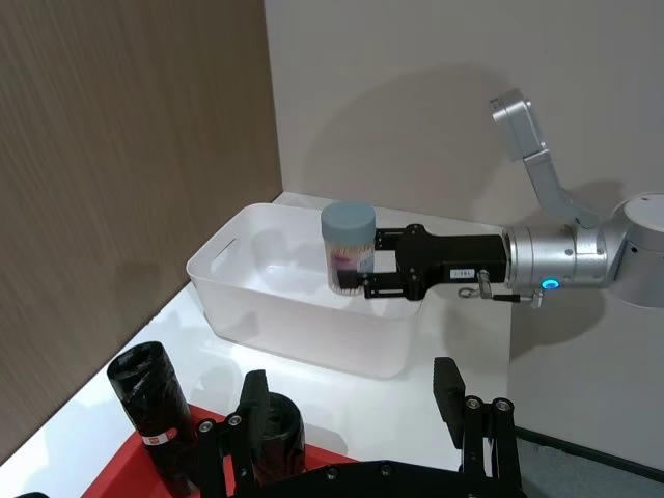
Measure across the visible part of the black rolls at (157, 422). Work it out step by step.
True size ≈ 4.6 cm
Endpoints: (138, 432), (189, 407)
Apparent size = sqrt((189 - 138)^2 + (432 - 407)^2) = 57 px
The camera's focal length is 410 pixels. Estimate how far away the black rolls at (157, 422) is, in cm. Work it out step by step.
Distance from the camera = focal length * true size / apparent size = 410 * 4.6 / 57 = 33.1 cm
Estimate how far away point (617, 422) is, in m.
0.92
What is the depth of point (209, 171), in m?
0.67
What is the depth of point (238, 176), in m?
0.75
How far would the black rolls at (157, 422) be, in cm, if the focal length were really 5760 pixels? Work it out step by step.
Distance from the camera = focal length * true size / apparent size = 5760 * 4.6 / 57 = 464.8 cm
